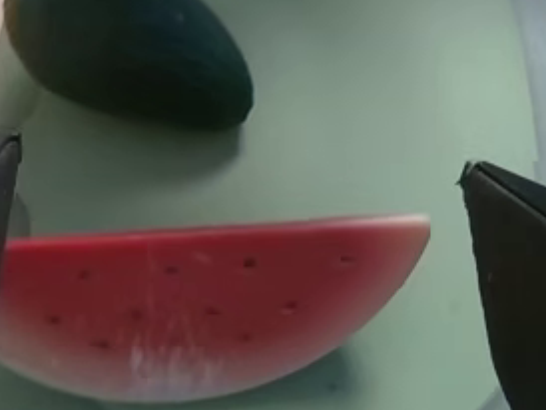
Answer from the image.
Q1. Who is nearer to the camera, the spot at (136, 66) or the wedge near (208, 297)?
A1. The closer one is the wedge near (208, 297).

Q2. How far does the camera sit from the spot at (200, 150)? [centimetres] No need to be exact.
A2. I'd say 25 cm.

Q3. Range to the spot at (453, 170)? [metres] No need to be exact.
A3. Roughly 0.24 m from the viewpoint.

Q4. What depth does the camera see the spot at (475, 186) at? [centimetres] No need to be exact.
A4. The spot at (475, 186) sits about 13 cm away.

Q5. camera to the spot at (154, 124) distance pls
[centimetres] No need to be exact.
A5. Estimated at 25 cm.

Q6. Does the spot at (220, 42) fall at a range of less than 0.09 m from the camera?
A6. no

